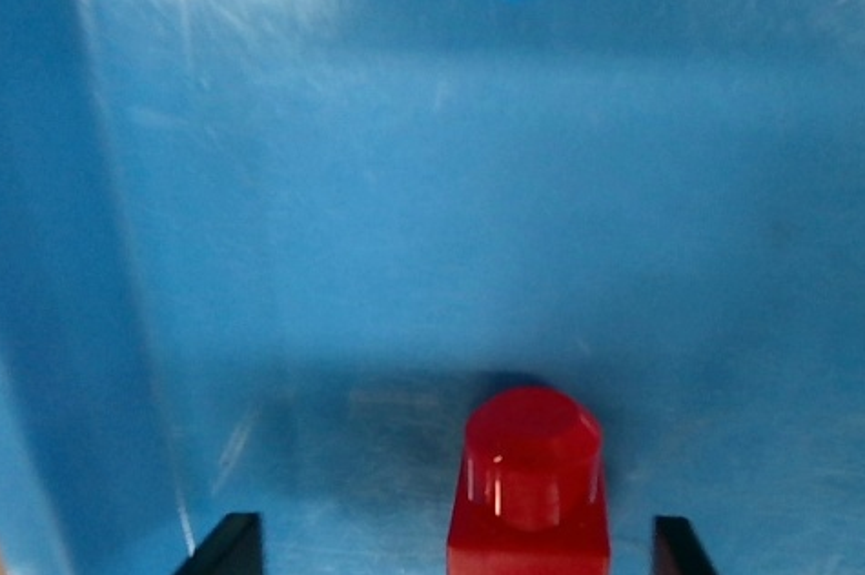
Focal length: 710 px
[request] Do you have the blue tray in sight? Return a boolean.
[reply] true
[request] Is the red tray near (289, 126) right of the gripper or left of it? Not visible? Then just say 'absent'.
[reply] absent
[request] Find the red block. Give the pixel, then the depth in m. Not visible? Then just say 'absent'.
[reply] (529, 559), 0.14 meters
